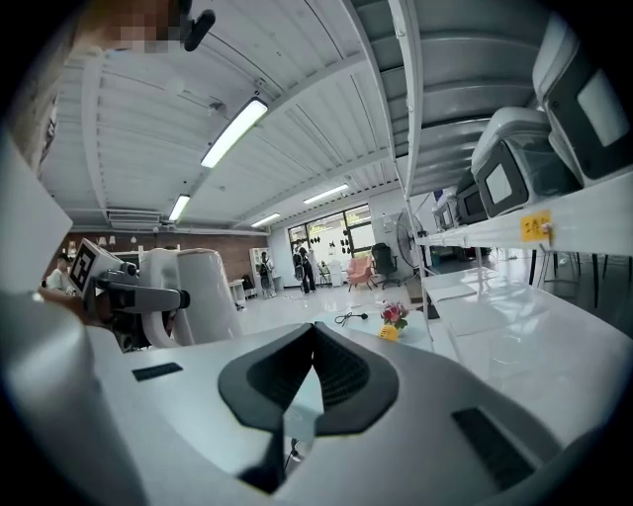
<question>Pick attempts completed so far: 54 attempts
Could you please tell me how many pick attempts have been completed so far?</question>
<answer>So far, 54 attempts have been completed.</answer>
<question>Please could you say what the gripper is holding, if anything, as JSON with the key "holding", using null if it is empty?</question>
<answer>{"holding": null}</answer>
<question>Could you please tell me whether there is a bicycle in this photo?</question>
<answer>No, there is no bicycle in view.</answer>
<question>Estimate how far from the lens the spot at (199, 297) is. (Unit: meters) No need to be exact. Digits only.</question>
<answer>0.2</answer>
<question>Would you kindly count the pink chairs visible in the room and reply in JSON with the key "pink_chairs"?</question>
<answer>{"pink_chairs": 1}</answer>
